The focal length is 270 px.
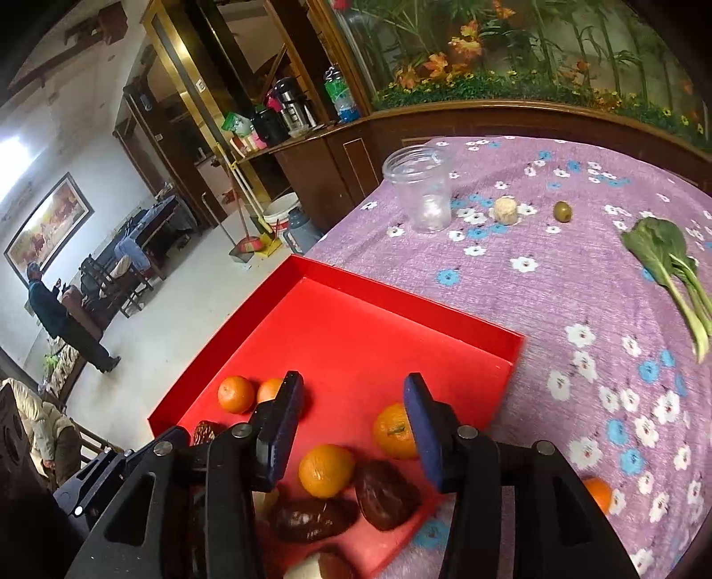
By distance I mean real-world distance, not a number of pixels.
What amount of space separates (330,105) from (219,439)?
152.4 centimetres

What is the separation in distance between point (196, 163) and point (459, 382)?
505.6 centimetres

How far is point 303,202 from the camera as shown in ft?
5.339

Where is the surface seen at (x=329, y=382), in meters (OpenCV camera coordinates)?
(-0.018, 0.059, 0.209)

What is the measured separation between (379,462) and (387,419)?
0.029m

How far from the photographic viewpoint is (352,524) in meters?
0.133

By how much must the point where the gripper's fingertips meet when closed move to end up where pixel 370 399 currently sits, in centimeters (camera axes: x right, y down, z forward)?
(1.2, 3.0, 6.0)

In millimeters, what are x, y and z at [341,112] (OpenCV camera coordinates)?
(-52, -967, 1108)

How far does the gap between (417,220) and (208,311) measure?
198.2 cm

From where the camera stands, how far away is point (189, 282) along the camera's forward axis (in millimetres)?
2388

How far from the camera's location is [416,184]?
258 mm

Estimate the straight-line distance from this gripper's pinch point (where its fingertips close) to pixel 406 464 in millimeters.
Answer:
75

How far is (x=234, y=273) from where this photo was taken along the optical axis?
209.1 cm

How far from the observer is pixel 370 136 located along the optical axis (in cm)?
117.6

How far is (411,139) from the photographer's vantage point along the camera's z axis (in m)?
1.092

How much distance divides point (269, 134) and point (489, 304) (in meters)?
1.588

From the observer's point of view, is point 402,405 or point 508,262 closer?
point 402,405

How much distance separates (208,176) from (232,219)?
1.337m

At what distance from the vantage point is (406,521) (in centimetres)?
11.4

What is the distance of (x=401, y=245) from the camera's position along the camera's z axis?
0.298 m

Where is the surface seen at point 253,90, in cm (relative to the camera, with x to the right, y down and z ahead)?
(-71.5, -157.4, 142.0)

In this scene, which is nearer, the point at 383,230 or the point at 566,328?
the point at 566,328

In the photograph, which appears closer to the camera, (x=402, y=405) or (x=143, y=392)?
(x=402, y=405)

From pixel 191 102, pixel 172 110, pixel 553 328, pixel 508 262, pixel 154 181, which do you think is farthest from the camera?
pixel 154 181

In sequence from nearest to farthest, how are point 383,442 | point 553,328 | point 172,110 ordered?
1. point 383,442
2. point 553,328
3. point 172,110

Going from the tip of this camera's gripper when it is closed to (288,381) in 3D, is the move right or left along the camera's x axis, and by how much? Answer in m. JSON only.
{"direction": "left", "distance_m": 0.028}

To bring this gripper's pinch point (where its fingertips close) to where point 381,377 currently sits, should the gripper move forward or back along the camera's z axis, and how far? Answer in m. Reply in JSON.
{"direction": "forward", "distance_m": 0.069}
